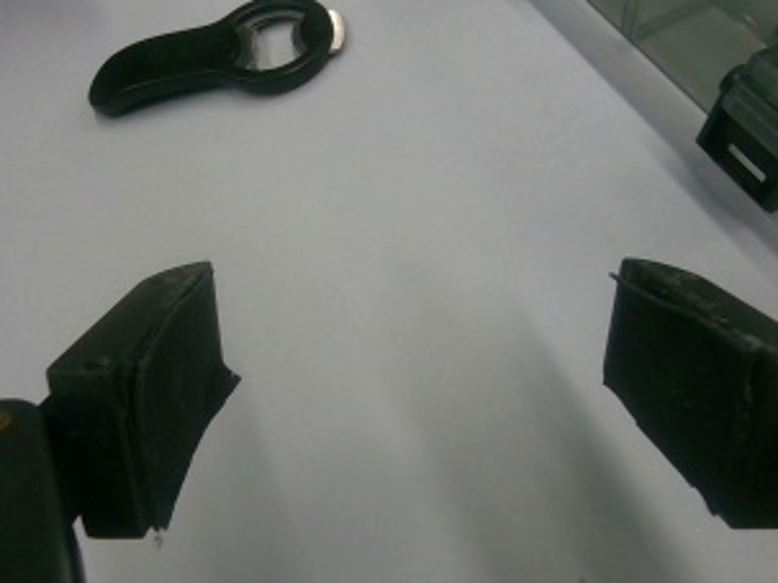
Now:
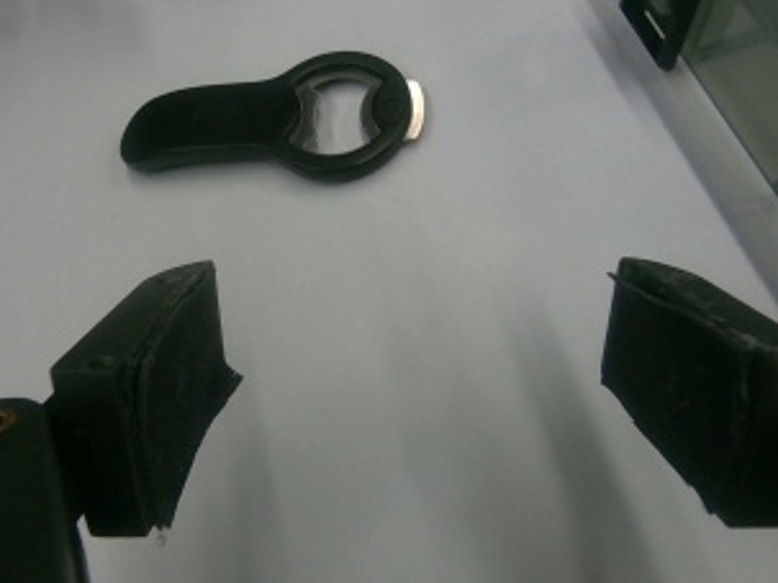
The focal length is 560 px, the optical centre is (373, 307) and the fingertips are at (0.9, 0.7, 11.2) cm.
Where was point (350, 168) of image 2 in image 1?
[287, 76]
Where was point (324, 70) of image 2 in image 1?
[259, 11]
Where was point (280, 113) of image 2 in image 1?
[224, 45]
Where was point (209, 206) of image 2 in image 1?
[171, 130]
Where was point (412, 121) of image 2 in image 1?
[334, 37]
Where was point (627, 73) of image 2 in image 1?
out of view
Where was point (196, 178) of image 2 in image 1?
[157, 112]
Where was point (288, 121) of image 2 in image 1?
[232, 51]
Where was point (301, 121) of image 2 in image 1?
[243, 51]
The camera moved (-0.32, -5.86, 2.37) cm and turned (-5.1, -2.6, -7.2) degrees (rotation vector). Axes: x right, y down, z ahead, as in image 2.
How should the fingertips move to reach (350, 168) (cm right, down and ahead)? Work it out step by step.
Match in image 1: (287, 76)
Lens distortion: small
Corrected for the turn = (287, 76) rotated by (5.1, 2.6, 7.2) degrees = (344, 9)
Disparity in y = 9 - 168 = -159 px
Pixels from centre = 9 - 307 = -298 px
Depth = (focal length * move down - pixels from centre * move ahead) / disparity = (560 * (-5.86) - (-298) * 2.37) / (-159) = (-3281.6 - (-706.26)) / (-159) = -2575.34 / (-159) = 16.2 cm
Right of the camera = (x - centre x) * depth / focal length = (350 - 373) * 16.2 / 560 = -0.7 cm
Down from the camera = (y - centre y) * depth / focal length = (168 - 307) * 16.2 / 560 = -4.0 cm
From the fingertips = (right, down, depth) - fingertips = (-0.7, -4.0, 16.2) - (0.9, 0.7, 11.2) = (-1.6, -4.7, 5.0) cm
Would closing now pinch that exact spot? no
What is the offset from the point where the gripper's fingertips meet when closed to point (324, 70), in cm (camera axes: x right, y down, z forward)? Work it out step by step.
Match in image 1: (259, 11)
Lens distortion: small
Corrected for the turn = (259, 11) rotated by (5.1, 2.6, 7.2) degrees = (323, -65)
Disparity in y = -65 - 70 = -135 px
Pixels from centre = -65 - 307 = -372 px
Depth = (focal length * move down - pixels from centre * move ahead) / disparity = (560 * (-5.86) - (-372) * 2.37) / (-135) = (-3281.6 - (-881.64)) / (-135) = -2399.96 / (-135) = 17.8 cm
Right of the camera = (x - centre x) * depth / focal length = (324 - 373) * 17.8 / 560 = -1.6 cm
Down from the camera = (y - centre y) * depth / focal length = (70 - 307) * 17.8 / 560 = -7.5 cm
From the fingertips = (right, down, depth) - fingertips = (-1.6, -7.5, 17.8) - (0.9, 0.7, 11.2) = (-2.5, -8.2, 6.6) cm
Would closing now pinch that exact spot? no
